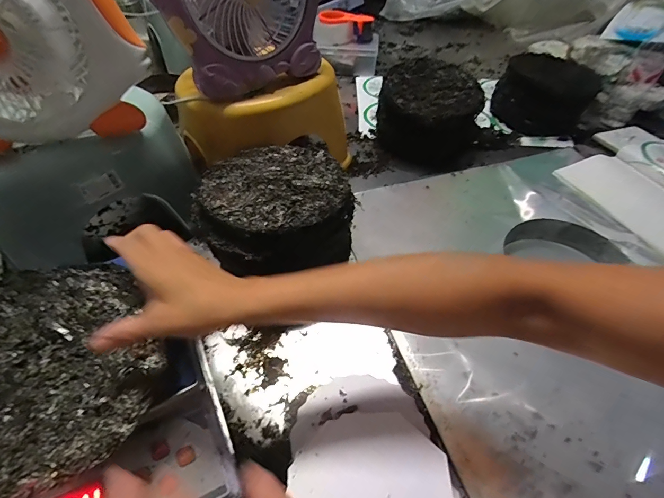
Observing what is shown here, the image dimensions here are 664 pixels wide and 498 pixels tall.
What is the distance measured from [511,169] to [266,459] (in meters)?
0.706

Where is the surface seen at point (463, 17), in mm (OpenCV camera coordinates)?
(585, -1032, 1614)

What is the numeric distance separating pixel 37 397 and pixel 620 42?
1.548 meters

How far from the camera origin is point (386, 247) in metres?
0.631

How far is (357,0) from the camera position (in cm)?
155.6

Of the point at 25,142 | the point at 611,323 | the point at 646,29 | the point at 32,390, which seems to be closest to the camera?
the point at 611,323

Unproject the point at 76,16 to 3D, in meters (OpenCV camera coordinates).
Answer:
(-0.274, -0.249, 0.390)

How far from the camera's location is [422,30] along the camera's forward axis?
154.1 cm

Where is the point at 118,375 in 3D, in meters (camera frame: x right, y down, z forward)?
(-0.189, 0.112, 0.322)

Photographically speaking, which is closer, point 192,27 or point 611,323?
point 611,323

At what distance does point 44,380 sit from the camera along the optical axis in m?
0.315

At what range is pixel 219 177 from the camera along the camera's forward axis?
1.643ft

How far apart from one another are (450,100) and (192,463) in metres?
0.748

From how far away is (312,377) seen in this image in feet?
1.521

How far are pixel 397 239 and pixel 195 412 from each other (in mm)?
418

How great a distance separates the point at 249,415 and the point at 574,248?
22.35 inches

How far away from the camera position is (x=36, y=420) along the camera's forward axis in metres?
0.295

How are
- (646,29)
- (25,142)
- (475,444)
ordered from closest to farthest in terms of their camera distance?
(475,444)
(25,142)
(646,29)

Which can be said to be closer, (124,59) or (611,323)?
(611,323)

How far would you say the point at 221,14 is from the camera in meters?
0.501

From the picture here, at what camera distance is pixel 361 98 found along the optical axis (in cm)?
101.1

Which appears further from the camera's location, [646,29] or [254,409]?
[646,29]

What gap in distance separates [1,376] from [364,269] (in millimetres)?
330
